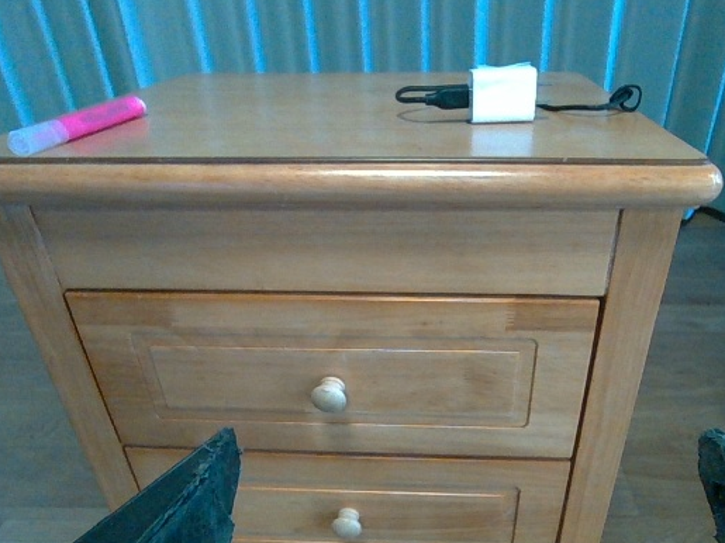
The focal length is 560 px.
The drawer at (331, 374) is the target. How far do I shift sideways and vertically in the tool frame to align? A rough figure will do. left by 7 cm, down by 17 cm
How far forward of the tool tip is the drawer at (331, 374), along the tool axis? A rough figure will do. 26 cm
